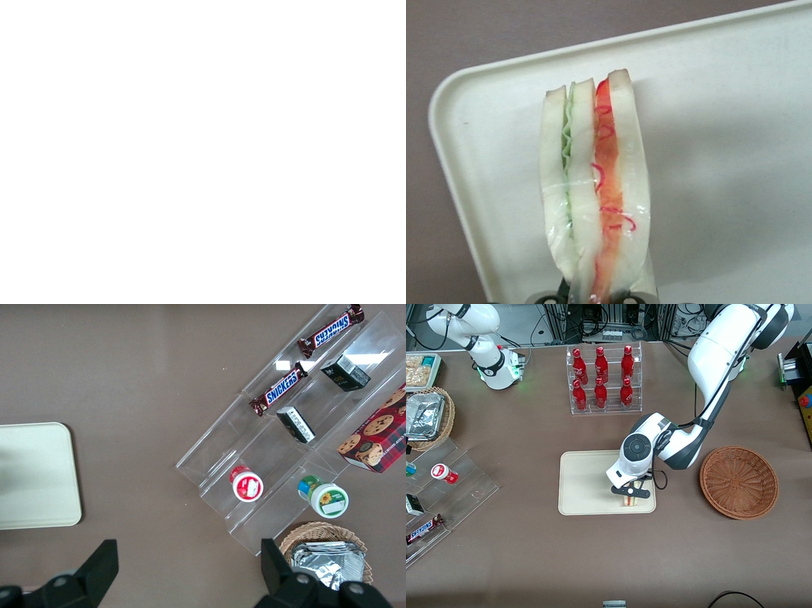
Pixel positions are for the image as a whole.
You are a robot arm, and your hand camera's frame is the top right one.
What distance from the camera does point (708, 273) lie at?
237 millimetres

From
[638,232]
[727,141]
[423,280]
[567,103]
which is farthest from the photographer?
[423,280]

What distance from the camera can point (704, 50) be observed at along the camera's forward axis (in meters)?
0.213

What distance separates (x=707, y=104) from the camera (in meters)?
0.218

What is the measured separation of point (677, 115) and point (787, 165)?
0.284ft

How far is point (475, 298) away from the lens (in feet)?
0.816

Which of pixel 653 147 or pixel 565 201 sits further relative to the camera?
pixel 653 147

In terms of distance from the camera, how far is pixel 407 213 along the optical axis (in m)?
0.239

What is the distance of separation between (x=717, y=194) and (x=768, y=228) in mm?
48

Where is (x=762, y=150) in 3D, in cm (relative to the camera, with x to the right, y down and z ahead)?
(10.6, -0.1, 22.1)

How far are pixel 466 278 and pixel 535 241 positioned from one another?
0.063 meters

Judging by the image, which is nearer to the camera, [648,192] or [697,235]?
[648,192]

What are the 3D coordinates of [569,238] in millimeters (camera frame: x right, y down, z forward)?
(-16, 36, 133)

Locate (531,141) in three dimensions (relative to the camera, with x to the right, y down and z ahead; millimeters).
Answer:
(-52, -7, 225)

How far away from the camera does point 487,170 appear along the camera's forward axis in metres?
0.229

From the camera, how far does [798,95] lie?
215 millimetres

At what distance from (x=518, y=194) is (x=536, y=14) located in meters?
0.119

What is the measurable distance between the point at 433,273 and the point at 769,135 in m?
0.264

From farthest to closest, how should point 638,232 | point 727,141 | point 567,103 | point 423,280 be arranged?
point 423,280
point 727,141
point 567,103
point 638,232

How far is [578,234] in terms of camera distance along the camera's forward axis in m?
0.131

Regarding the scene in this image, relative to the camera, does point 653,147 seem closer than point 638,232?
No

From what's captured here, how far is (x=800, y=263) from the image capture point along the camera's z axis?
0.769 feet

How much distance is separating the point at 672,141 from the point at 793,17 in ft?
0.360
